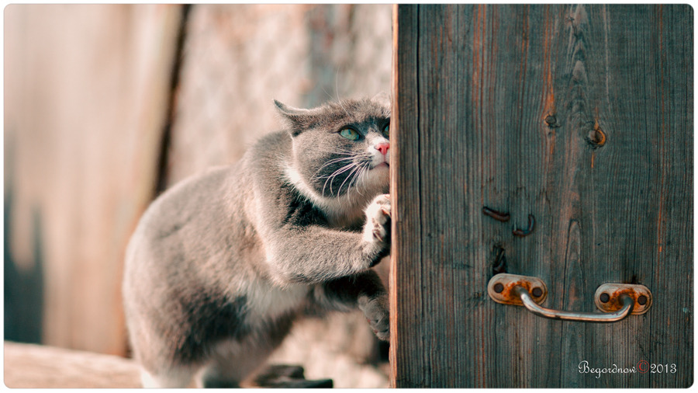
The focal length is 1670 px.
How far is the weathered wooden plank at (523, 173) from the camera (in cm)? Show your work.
Endpoints: (542, 4), (542, 387)
True size: about 32.2 cm
Size in pixels = 387 - 4 = 383 px
Depth = focal length * true size / size in pixels = 1670 * 32.2 / 383 = 140.4 cm
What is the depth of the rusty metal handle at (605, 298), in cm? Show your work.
Endpoints: (486, 290), (652, 305)
True size: about 14.0 cm
Size in pixels = sqrt((652 - 486)^2 + (305 - 290)^2) = 167 px
Depth = focal length * true size / size in pixels = 1670 * 14.0 / 167 = 140.0 cm
